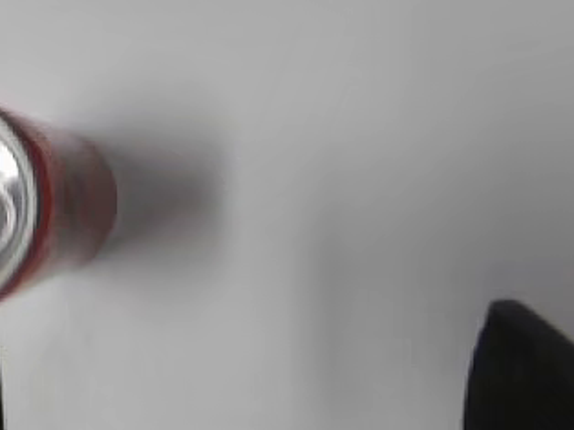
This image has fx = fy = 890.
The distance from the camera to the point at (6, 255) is 191 millimetres.
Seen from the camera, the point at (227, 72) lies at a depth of 329 millimetres.
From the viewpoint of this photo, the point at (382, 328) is 338 millimetres away.
